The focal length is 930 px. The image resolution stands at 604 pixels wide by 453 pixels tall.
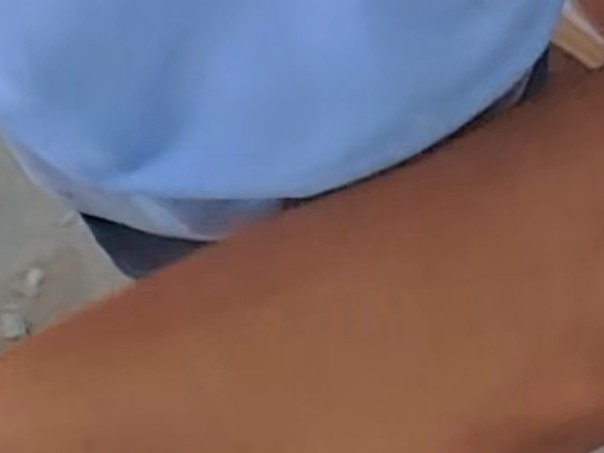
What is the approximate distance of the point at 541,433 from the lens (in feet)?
1.794

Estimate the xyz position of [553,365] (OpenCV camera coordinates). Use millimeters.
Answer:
(145, 80, 532)

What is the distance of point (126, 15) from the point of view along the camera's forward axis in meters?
0.283

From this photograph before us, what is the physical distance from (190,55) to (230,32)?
1.7 centimetres

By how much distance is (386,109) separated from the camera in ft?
1.252

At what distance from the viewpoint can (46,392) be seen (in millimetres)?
417

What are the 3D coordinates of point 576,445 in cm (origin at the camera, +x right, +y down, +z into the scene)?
(16.5, 13.1, 55.2)

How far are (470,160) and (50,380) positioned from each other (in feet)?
0.705

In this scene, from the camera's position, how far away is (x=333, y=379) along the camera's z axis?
479mm

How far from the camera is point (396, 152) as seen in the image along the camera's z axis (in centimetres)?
41.6

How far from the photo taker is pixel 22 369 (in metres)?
0.412

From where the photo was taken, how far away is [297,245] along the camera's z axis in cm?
42.6

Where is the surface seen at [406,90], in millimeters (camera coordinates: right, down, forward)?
(42, -54, 371)

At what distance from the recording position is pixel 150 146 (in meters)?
0.379
